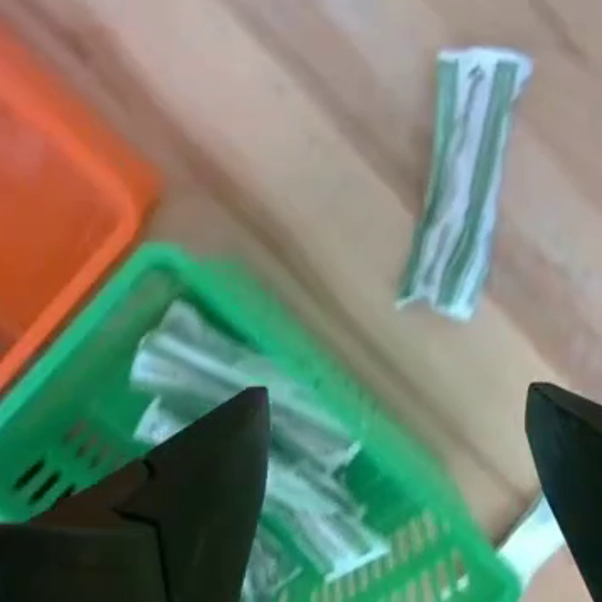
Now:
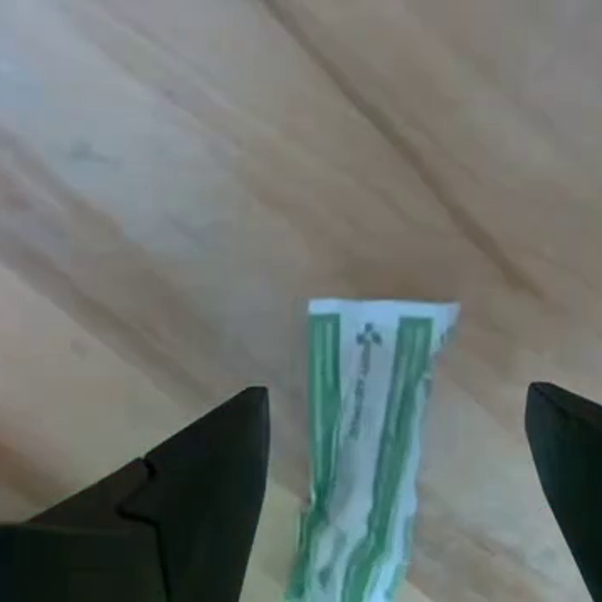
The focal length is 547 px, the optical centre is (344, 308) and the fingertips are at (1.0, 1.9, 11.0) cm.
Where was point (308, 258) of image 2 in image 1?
[439, 20]
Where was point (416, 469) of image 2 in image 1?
[497, 191]
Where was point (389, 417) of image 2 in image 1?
[483, 139]
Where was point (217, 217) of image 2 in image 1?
out of view
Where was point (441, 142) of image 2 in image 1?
out of view
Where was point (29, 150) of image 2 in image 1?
out of view
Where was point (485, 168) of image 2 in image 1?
out of view
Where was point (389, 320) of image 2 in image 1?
[490, 61]
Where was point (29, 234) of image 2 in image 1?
[258, 6]
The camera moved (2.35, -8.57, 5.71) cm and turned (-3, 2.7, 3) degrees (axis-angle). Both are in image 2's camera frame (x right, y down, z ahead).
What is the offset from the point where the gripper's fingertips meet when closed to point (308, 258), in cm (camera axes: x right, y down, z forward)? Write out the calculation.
Match in image 1: (439, 20)
Lens distortion: small
Without the rotation = (439, 20) rotated by (3, -2.7, -3) degrees = (399, -20)
Disparity in y = -20 − 258 = -278 px
Pixels from centre = -20 − 308 = -328 px
Depth = (focal length × move down − pixels from centre × move ahead) / disparity = (547 × (-8.57) − (-328) × 5.71) / (-278) = (-4687.79 − (-1872.88)) / (-278) = -2814.91 / (-278) = 10.1 cm
Right of the camera = (x − centre x) × depth / focal length = (308 − 344) × 10.1 / 547 = -0.7 cm
Down from the camera = (y − centre y) × depth / focal length = (258 − 308) × 10.1 / 547 = -0.9 cm
Offset = (right, down, depth) − fingertips = (-0.7, -0.9, 10.1) − (1.0, 1.9, 11.0) = (-1.7, -2.8, -0.9) cm
If I closed now, would that point be between the fingertips? no
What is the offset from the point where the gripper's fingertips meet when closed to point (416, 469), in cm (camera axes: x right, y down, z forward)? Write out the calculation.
Match in image 1: (497, 191)
Lens distortion: small
Without the rotation = (497, 191) rotated by (3, -2.7, -3) degrees = (464, 155)
Disparity in y = 155 − 469 = -314 px
Pixels from centre = 155 − 308 = -153 px
Depth = (focal length × move down − pixels from centre × move ahead) / disparity = (547 × (-8.57) − (-153) × 5.71) / (-314) = (-4687.79 − (-873.63)) / (-314) = -3814.16 / (-314) = 12.1 cm
Right of the camera = (x − centre x) × depth / focal length = (416 − 344) × 12.1 / 547 = 1.6 cm
Down from the camera = (y − centre y) × depth / focal length = (469 − 308) × 12.1 / 547 = 3.6 cm
Offset = (right, down, depth) − fingertips = (1.6, 3.6, 12.1) − (1.0, 1.9, 11.0) = (0.6, 1.7, 1.1) cm
If I closed now, would that point be between the fingertips? no
